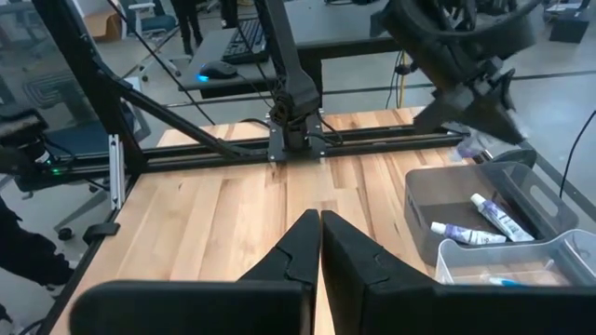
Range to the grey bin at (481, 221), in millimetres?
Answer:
488 millimetres
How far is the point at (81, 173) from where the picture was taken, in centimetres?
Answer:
67.9 centimetres
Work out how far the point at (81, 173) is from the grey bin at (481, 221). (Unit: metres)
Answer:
0.817 metres
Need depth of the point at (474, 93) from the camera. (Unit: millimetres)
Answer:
315 millimetres
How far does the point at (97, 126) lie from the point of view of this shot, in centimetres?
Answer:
162.8 centimetres
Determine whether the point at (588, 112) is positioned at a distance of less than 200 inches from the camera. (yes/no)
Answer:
yes
